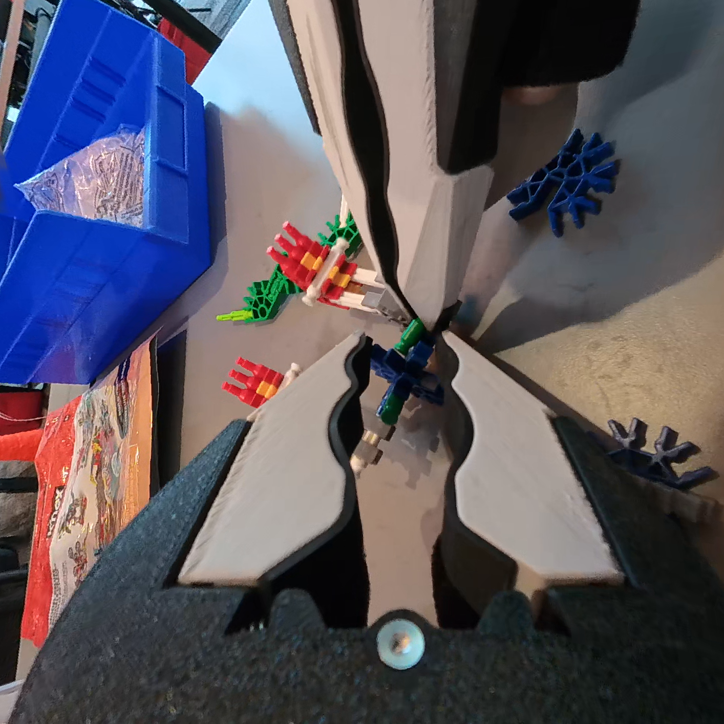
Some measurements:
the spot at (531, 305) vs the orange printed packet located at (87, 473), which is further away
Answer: orange printed packet located at (87, 473)
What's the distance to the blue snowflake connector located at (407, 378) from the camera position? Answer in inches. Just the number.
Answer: 5.6
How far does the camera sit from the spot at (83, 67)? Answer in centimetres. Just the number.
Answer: 38.8
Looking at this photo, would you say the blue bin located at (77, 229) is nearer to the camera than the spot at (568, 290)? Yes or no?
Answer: No
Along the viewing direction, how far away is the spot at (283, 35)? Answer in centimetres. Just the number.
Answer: 12.4
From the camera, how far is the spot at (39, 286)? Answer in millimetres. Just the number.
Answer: 322
